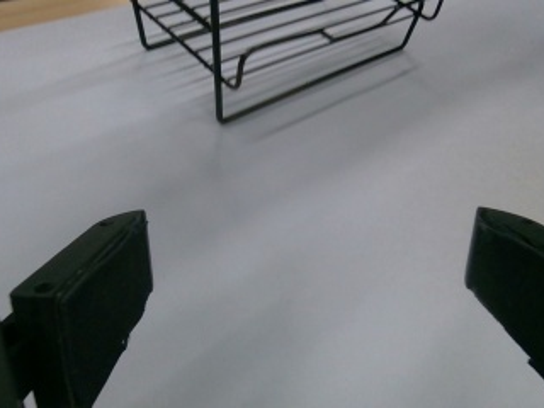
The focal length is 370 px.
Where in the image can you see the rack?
(218, 84)

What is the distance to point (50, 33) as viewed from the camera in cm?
29.4

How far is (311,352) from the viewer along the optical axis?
0.16 m

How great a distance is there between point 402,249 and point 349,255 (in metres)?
0.03

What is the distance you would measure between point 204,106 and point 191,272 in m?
0.13

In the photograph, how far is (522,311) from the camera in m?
0.08

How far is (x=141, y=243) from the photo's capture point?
0.09 m

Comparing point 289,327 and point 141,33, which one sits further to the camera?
point 141,33

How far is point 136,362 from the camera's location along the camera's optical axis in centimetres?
15.1

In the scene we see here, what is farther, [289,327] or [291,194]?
[291,194]

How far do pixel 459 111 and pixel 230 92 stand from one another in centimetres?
17.5

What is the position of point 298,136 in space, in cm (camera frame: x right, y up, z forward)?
(1.8, 4.5, 24.6)

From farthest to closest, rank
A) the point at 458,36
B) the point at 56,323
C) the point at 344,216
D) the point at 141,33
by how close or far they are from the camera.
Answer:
the point at 458,36
the point at 141,33
the point at 344,216
the point at 56,323

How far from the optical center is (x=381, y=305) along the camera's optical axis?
0.18m

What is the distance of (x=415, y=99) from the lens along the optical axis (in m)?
0.28

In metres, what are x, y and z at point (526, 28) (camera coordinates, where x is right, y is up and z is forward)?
(0.266, 0.184, 0.384)

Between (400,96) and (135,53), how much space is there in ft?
0.69

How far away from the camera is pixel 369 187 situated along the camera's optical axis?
223mm
